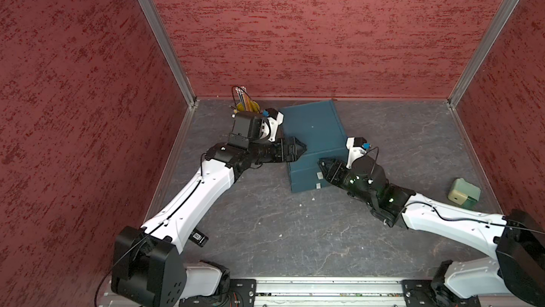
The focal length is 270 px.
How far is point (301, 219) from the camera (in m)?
0.892
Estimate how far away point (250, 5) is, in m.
0.931
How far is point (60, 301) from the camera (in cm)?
61.9
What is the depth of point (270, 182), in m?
0.976
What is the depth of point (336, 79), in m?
1.190
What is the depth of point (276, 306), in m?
0.744
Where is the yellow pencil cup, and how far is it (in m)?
(251, 106), 1.067 m
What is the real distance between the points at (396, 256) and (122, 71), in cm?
98.9
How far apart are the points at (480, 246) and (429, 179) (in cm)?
53.5
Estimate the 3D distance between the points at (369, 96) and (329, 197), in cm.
54.4
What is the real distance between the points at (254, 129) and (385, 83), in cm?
75.1
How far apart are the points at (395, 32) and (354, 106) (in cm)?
35.3
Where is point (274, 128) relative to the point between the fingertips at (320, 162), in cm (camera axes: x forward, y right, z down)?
-6.9, -12.5, -10.0
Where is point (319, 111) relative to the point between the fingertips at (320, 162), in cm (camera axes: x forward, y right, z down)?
9.1, 0.0, -15.4
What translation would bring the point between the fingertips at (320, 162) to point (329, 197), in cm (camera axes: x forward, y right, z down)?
13.1, 3.6, 13.8
